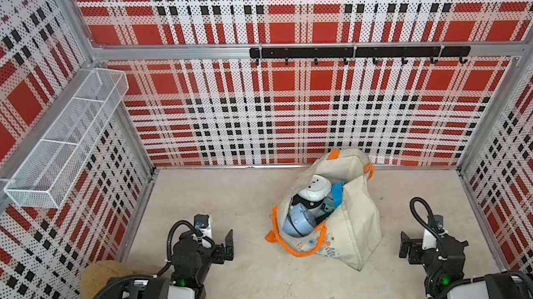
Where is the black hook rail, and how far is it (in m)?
(371, 50), 0.885 m
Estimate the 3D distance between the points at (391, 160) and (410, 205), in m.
0.551
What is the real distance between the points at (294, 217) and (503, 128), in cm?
73.0
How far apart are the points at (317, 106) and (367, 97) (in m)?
0.160
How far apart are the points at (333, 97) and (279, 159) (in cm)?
32.8
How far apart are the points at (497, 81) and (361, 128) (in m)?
0.424
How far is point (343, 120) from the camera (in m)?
1.136
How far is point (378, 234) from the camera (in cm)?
101.2
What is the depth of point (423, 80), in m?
1.013
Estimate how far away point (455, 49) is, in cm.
88.4
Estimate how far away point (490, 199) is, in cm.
111.5
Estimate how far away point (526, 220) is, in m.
0.945
